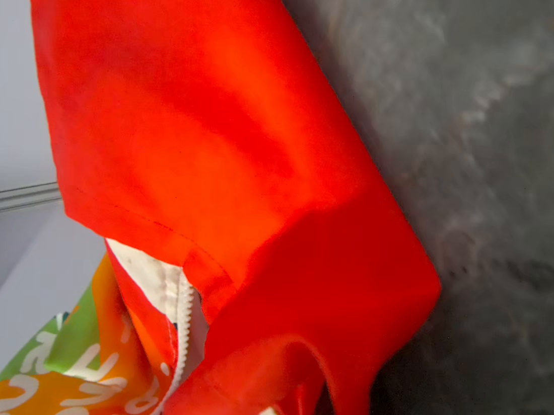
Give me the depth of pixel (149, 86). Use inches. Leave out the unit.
4.8
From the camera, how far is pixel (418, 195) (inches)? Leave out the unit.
2.9
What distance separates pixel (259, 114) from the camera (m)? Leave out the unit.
0.094
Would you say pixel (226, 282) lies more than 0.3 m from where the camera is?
no
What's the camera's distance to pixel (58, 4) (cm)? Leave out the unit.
14.6
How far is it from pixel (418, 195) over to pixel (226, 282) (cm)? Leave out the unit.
7.6
